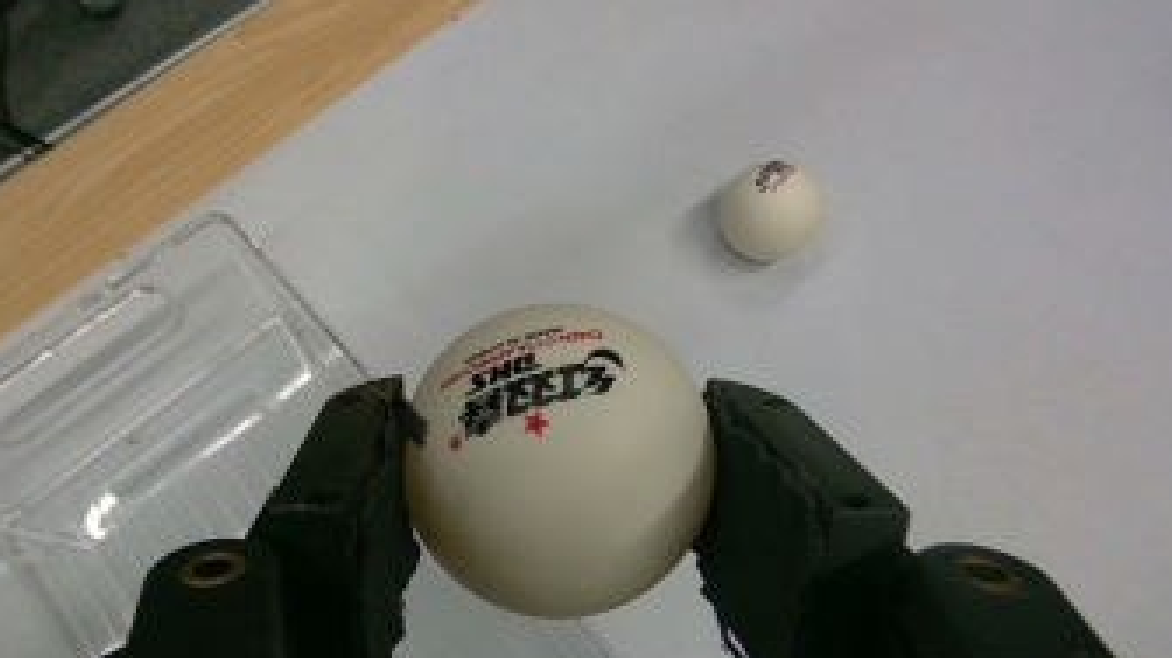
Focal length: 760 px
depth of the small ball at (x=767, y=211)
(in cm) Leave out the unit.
29.4
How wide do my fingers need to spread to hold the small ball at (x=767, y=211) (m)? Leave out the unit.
0.041
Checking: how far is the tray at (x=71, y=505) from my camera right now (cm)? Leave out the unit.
31.0
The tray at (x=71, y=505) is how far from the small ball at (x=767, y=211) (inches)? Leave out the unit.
11.9
